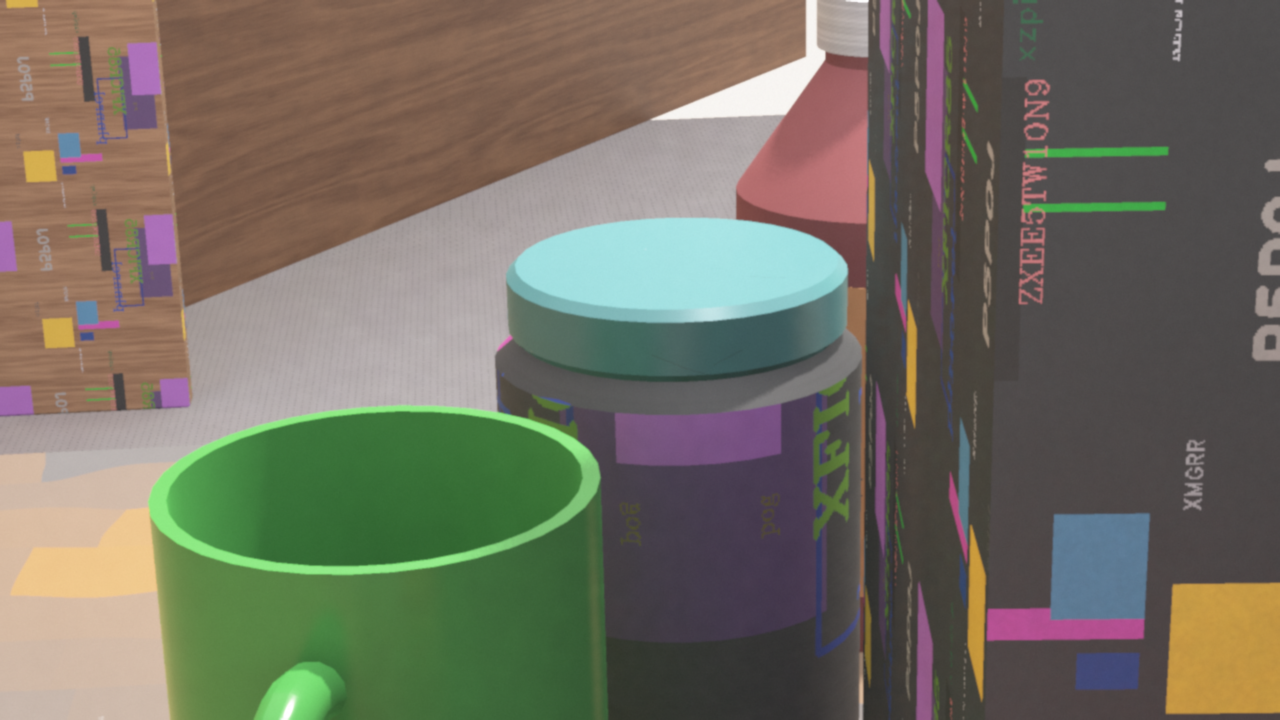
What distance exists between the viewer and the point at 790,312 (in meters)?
0.46

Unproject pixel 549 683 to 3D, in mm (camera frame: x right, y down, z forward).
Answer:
(-15, 54, 383)

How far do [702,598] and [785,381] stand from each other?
0.05 meters

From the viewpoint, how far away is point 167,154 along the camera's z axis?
3.19m

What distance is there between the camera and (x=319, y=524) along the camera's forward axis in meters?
0.43

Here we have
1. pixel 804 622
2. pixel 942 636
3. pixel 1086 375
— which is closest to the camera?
pixel 1086 375

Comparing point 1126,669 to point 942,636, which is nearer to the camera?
point 1126,669

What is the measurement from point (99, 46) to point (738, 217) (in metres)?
2.69

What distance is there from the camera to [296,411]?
3273mm

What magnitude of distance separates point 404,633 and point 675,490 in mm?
103

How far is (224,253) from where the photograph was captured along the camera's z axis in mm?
3817

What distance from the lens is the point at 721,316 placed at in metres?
0.45

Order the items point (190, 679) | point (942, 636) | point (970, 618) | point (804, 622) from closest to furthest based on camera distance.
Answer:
1. point (970, 618)
2. point (942, 636)
3. point (190, 679)
4. point (804, 622)

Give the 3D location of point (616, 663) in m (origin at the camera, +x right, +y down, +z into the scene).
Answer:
(-0.005, 0.062, 0.472)

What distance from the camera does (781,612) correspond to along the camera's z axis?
0.47m

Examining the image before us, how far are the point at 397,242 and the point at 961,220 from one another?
384.4cm

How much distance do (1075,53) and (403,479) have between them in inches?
8.88

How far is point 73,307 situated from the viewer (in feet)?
10.62

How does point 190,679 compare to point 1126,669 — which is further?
point 190,679

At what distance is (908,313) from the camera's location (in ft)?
1.17

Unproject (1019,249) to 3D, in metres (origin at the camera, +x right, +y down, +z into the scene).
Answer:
(0.040, -0.012, 0.243)

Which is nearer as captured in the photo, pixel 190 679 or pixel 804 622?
pixel 190 679

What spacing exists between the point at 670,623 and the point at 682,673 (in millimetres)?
11
